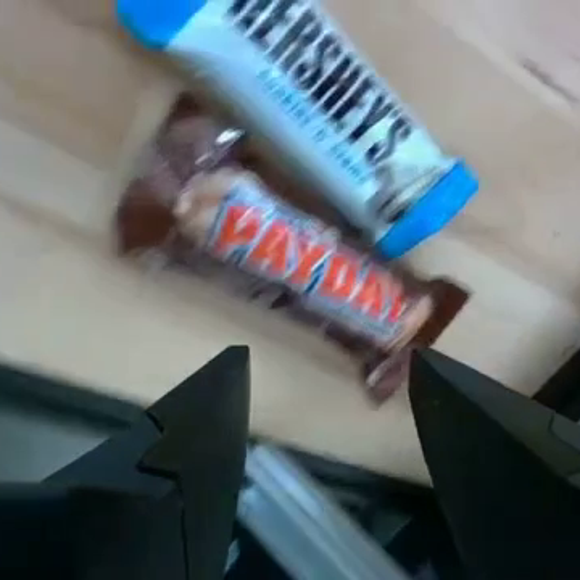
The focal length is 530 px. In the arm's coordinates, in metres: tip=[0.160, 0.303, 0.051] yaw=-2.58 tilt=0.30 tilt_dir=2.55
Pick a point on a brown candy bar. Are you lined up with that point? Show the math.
Brown candy bar: pixel (290, 265)
Spot straight below the gripper: (320, 278)
Error right in the picture: about -0.008 m
Error up in the picture: about 0.005 m
Picture right, in the arm's axes = (cos(yaw), sin(yaw)) = (cos(-2.58), sin(-2.58)) = (-0.846, -0.533)
Picture up, in the arm's axes = (-sin(yaw), cos(yaw)) = (0.533, -0.846)
Move = error right * picture right + error up * picture up = -0.008 * (-0.846, -0.533) + 0.005 * (0.533, -0.846) = (0.009, 0.000) m
Goal = tip + move = (0.160, 0.303) + (0.009, 0.000) = (0.169, 0.303) m
Distance to move = sqrt(0.009^2 + 0.000^2) = 0.009 m
Lined up (within 0.02 m)? 0.009 < 0.02, so yes
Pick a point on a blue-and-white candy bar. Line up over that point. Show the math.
Blue-and-white candy bar: pixel (297, 99)
Spot straight below the gripper: (320, 278)
Error right in the picture: about -0.005 m
Error up in the picture: about 0.043 m
Picture right, in the arm's axes = (cos(yaw), sin(yaw)) = (cos(-2.58), sin(-2.58)) = (-0.846, -0.533)
Picture up, in the arm's axes = (-sin(yaw), cos(yaw)) = (0.533, -0.846)
Move = error right * picture right + error up * picture up = -0.005 * (-0.846, -0.533) + 0.043 * (0.533, -0.846) = (0.027, -0.034) m
Goal = tip + move = (0.160, 0.303) + (0.027, -0.034) = (0.187, 0.269) m
Distance to move = sqrt(0.027^2 + (-0.034)^2) = 0.043 m
Lined up before moving (within 0.02 m)? 0.043 >= 0.02, so no
